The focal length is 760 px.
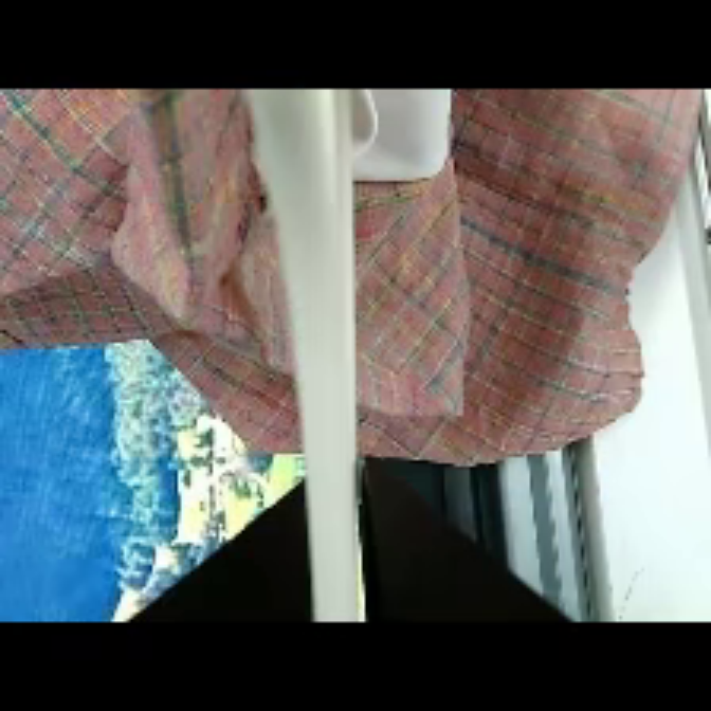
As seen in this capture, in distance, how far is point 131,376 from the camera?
0.313 metres

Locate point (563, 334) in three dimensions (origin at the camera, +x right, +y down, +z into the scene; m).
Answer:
(0.097, -0.014, 0.319)

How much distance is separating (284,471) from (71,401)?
91mm

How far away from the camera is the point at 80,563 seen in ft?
0.982

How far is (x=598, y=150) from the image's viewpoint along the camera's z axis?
1.025 ft

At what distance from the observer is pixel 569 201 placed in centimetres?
31.8

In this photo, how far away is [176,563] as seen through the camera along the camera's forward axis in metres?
0.306

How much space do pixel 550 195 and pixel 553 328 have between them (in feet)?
0.184

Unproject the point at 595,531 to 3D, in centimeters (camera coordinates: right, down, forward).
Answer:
(11.9, 7.4, 34.4)

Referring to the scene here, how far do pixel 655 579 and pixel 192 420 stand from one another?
21.9 centimetres

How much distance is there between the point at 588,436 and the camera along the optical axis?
34.8 cm

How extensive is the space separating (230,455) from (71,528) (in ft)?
0.223

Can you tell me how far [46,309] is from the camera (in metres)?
0.294

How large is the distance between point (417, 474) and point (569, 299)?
9.8 centimetres

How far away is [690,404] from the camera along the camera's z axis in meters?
0.361

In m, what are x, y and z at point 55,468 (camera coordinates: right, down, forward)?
(-0.110, 0.040, 0.303)

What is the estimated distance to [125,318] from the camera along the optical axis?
303mm

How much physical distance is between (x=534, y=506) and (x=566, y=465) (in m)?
0.024
